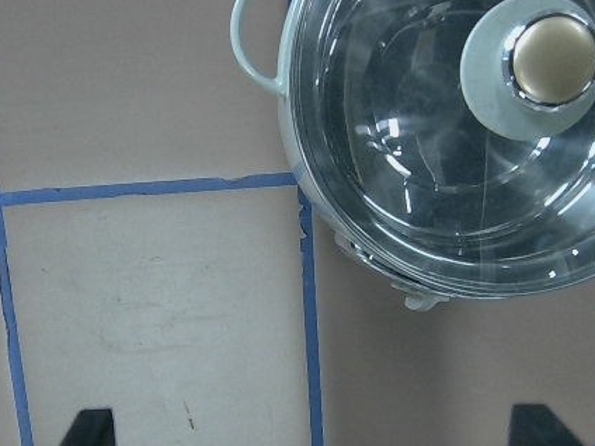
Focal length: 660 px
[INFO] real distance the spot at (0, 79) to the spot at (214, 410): 303 millimetres.
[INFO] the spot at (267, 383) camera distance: 519 millimetres.
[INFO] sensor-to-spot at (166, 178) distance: 497 millimetres.
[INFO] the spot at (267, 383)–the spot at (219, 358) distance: 43 millimetres.
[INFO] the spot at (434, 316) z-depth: 517 millimetres.
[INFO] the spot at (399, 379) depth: 522 millimetres.
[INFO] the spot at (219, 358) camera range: 516 millimetres.
